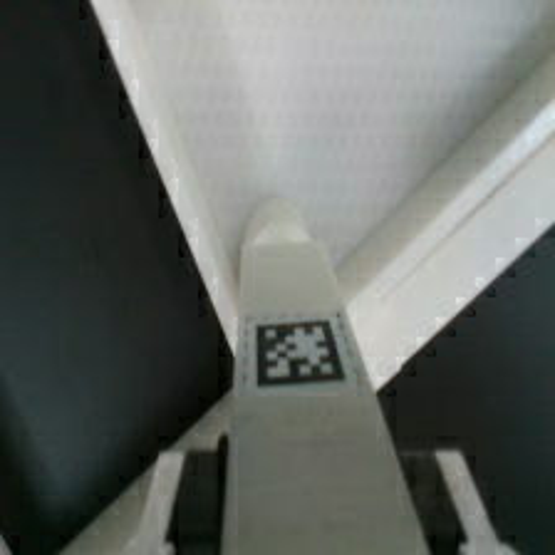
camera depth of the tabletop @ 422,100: 17.9 cm
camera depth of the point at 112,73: 16.6 cm
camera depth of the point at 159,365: 19.4 cm
